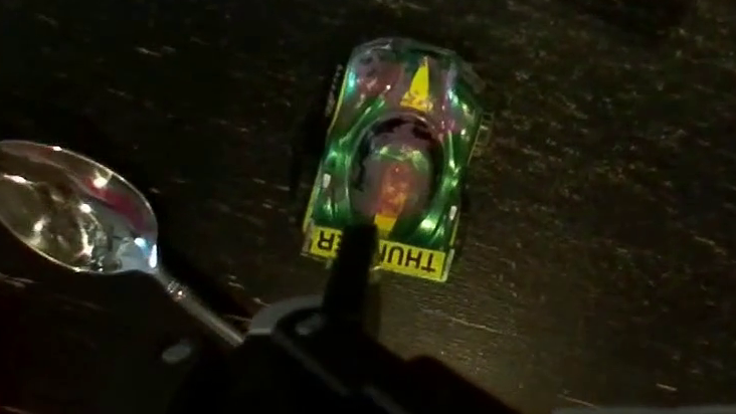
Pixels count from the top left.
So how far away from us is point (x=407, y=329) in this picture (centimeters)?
31.2 centimeters
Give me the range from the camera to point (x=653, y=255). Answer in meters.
0.301 meters
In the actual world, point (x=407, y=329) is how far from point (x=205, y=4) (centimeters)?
15.2 centimeters
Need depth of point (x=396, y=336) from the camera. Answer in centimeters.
31.3 centimeters
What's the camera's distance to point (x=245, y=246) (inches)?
11.9 inches
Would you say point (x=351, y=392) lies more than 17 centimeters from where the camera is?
no
